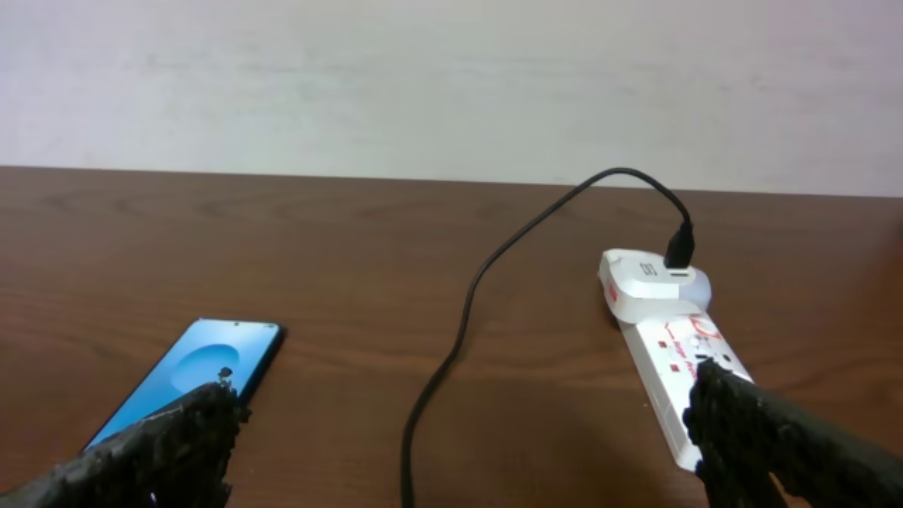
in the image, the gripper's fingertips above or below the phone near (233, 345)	below
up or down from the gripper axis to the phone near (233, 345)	down
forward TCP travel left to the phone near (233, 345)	20.1 centimeters
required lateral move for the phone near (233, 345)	left
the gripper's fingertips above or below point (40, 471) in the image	above
